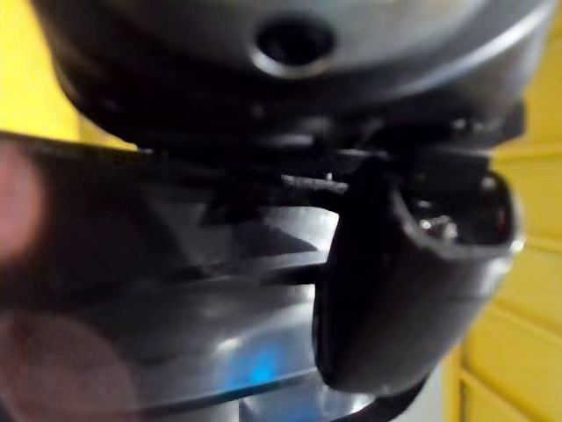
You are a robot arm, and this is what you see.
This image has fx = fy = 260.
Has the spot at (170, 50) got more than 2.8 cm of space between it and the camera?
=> yep
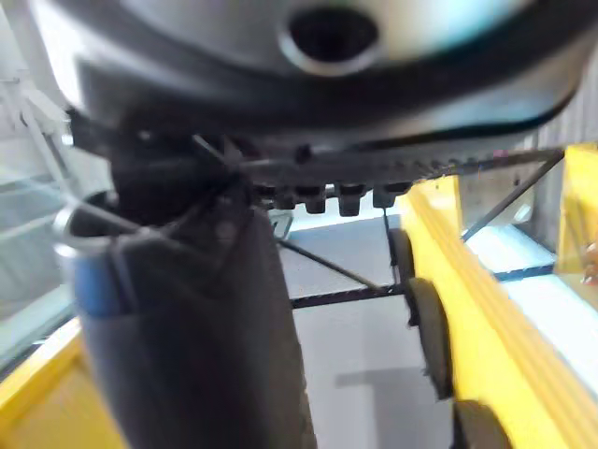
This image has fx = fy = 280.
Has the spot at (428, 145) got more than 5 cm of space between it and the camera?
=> yep
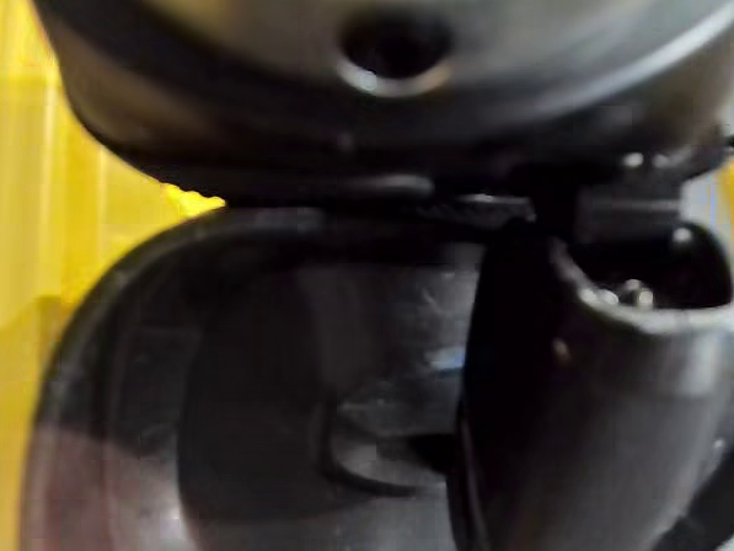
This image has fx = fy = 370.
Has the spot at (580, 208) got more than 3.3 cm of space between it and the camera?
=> yep
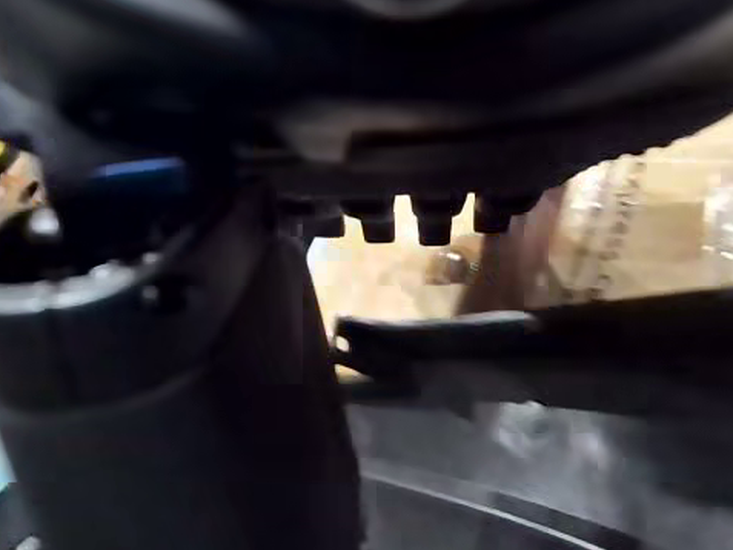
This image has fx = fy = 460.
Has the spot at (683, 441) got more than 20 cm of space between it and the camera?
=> nope
